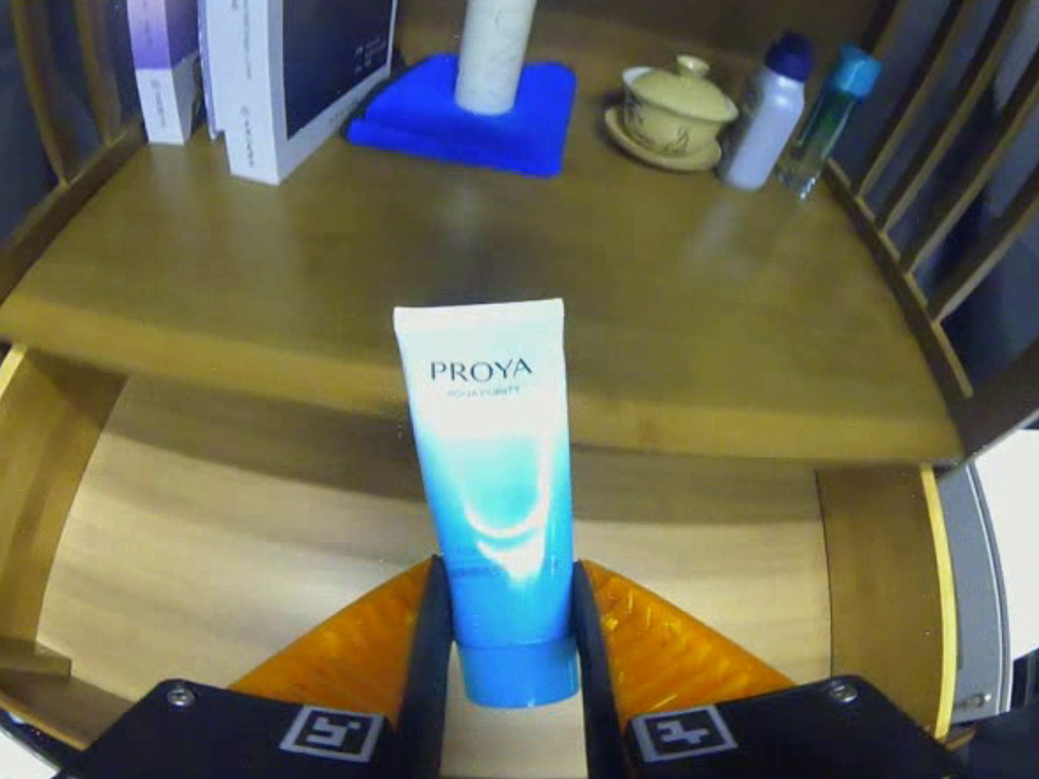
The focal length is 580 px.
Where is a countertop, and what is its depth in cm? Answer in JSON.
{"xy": [352, 267], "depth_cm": 27.4}
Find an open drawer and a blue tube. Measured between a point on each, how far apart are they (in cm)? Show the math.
Open drawer: at (193, 532), depth ≈ 27.2 cm
Blue tube: at (493, 497), depth ≈ 11.9 cm
Offset in the image plane ≈ 19.8 cm
Depth offset = 27.2 - 11.9 = 15.3 cm
Distance = sqrt(offset in the image plane^2 + depth offset^2) = sqrt(19.8^2 + 15.3^2) = 25.0 cm
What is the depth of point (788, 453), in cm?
23.9
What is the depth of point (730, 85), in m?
0.434
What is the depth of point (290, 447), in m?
0.321
